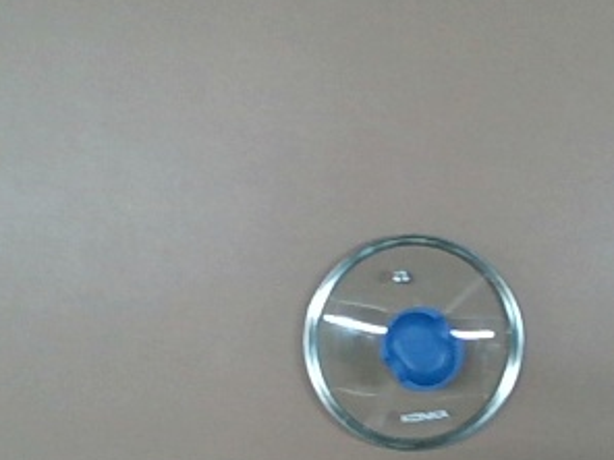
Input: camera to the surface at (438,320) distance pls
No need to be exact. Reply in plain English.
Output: 59 centimeters.
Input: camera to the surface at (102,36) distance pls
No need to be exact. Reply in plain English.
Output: 66 centimeters.
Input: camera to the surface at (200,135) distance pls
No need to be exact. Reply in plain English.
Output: 65 centimeters.
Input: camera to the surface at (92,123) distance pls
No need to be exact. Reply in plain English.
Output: 65 centimeters.
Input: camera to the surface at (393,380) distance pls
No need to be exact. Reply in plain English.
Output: 64 centimeters.
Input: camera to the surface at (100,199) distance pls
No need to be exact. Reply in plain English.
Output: 65 centimeters.
